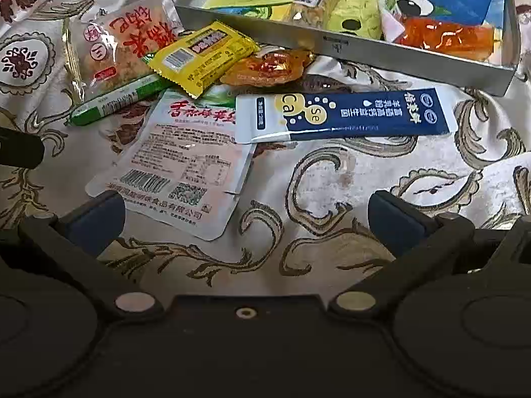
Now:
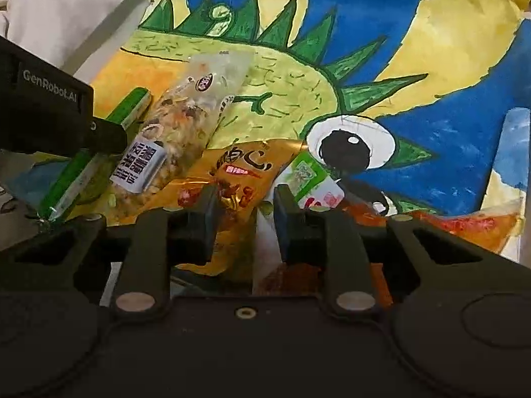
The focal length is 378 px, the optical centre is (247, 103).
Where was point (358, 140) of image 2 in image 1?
[414, 3]
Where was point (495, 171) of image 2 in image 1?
[485, 21]
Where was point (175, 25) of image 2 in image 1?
out of view
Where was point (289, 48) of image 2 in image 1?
out of view
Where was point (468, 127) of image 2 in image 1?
[471, 4]
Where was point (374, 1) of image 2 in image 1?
out of view
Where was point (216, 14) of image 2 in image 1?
out of view
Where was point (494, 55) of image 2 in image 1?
out of view
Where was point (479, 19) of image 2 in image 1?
out of view
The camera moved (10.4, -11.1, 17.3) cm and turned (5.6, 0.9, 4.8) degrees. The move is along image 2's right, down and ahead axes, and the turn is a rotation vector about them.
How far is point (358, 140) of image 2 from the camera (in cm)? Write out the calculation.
In image 1: (414, 3)
Lens distortion: too large to triangulate
Depth: about 21.8 cm
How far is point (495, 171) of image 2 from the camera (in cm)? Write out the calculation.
In image 1: (485, 21)
Lens distortion: too large to triangulate
Depth: about 16.8 cm
